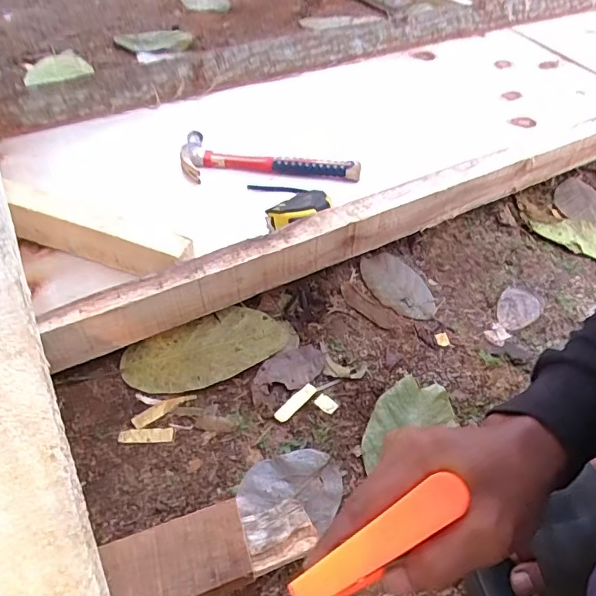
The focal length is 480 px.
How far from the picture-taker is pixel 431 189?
621 mm

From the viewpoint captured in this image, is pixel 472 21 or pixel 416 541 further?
pixel 472 21

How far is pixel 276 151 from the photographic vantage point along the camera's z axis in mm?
943

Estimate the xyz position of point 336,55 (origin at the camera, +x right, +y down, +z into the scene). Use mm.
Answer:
(77, -484, 955)

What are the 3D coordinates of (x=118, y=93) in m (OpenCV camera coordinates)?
(-0.289, -0.330, 0.772)

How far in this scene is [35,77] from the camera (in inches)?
41.66

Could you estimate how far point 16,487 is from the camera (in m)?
0.33

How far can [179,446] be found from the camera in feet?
1.58

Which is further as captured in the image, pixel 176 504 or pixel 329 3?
pixel 329 3

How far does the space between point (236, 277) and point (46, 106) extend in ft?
1.53

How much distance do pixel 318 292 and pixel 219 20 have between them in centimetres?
106.7

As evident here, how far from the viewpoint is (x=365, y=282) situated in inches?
25.49

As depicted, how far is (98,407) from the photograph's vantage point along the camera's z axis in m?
0.51

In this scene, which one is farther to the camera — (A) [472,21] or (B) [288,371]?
(A) [472,21]

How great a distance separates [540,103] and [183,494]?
89.6cm

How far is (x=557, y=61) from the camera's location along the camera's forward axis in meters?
1.02

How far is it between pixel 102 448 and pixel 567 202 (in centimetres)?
77.3

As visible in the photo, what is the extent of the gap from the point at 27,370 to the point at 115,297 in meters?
0.12

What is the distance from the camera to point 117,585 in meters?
0.33

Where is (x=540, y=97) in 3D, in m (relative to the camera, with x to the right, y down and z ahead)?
(0.459, -0.379, 0.907)

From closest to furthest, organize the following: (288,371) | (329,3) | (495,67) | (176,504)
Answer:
(176,504) → (288,371) → (495,67) → (329,3)

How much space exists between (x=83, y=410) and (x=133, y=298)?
0.14 metres

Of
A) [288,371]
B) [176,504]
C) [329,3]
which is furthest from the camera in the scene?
[329,3]
